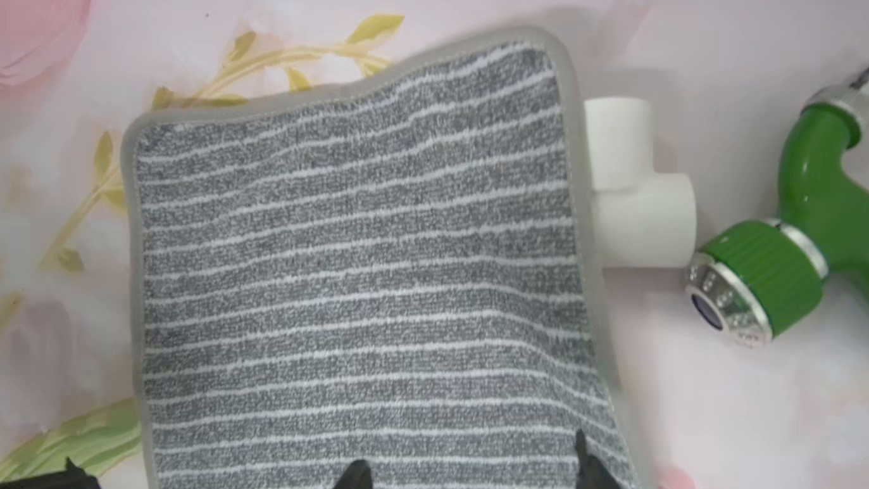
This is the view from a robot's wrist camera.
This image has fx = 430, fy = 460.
1. Give me the range from the camera to the white pipe tee at (631,185). In inches, please. Roughly is fine. Number only.
6
2. narrower than 2 inches, the white pipe tee at (631,185)?
yep
